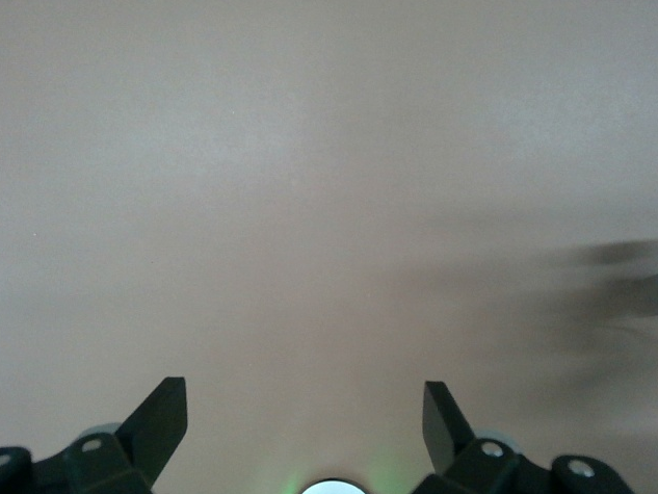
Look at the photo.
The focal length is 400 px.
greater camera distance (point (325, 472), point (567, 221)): Point (325, 472)
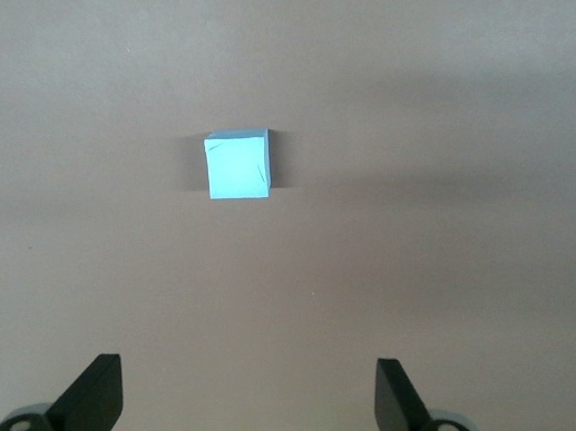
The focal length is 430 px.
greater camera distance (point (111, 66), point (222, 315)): Point (222, 315)
